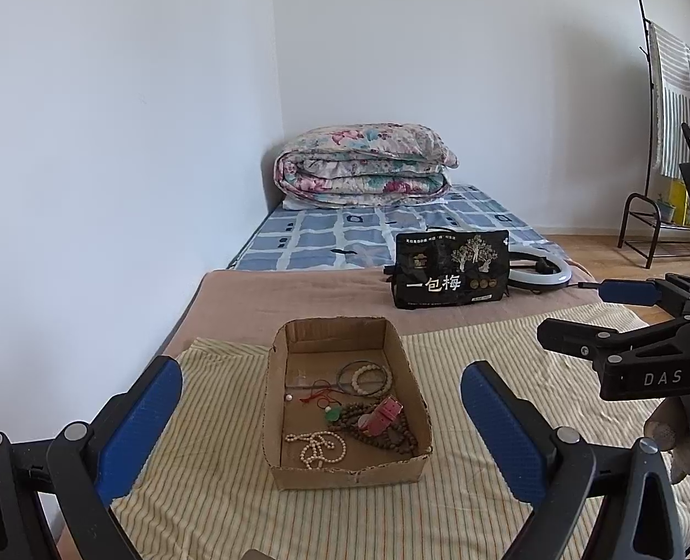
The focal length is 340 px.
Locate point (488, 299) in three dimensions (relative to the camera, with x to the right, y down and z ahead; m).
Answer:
(0.293, 0.042, 0.649)

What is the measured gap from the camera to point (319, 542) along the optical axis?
262mm

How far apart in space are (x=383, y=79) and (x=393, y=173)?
2.147 feet

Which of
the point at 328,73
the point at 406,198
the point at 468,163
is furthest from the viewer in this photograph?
the point at 468,163

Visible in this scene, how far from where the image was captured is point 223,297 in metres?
0.688

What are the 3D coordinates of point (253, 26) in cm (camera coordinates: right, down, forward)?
(-34.9, -102.1, 104.7)

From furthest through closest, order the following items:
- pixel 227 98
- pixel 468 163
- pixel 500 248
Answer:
1. pixel 468 163
2. pixel 227 98
3. pixel 500 248

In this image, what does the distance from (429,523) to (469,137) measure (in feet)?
6.003

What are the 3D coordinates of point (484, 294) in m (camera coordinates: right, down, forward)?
(0.280, 0.031, 0.642)

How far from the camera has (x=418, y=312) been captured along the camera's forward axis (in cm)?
63.7

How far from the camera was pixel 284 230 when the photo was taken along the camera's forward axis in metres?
1.141

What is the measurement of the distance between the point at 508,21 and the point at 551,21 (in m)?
0.331

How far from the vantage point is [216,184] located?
820 mm

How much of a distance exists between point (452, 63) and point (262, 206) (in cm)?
127.7

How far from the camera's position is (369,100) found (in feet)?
5.221

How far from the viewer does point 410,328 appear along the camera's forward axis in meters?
0.595

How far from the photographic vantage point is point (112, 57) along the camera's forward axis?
34.9cm

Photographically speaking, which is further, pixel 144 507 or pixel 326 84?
pixel 326 84

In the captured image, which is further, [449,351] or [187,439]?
[449,351]

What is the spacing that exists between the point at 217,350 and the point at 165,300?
15.7 cm

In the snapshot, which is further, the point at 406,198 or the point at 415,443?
the point at 406,198

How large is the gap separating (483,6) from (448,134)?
0.837 meters

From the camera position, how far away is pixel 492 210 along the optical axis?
1.295m
